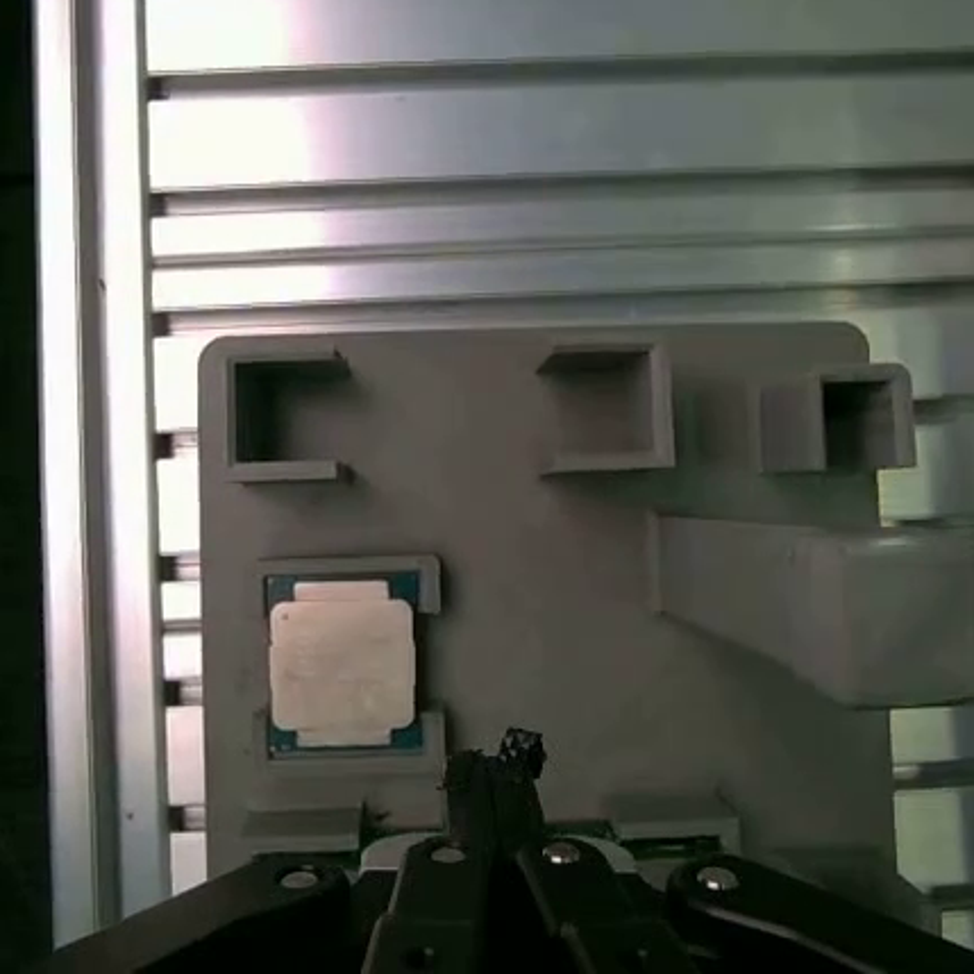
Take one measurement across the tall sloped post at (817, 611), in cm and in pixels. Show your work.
Actual size ≈ 2.6 cm
Edge pixels: (814, 687), (822, 533)
Size in pixels = √((822 − 814)² + (687 − 533)²) = 154 px
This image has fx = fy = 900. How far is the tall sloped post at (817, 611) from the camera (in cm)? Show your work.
Depth = focal length × actual size / size in pixels = 900 × 2.6 / 154 = 15.2 cm
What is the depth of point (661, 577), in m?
0.279
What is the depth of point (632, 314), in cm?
30.0
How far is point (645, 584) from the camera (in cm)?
28.6
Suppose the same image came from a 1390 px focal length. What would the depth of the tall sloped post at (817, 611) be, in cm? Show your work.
Depth = focal length × actual size / size in pixels = 1390 × 2.6 / 154 = 23.5 cm
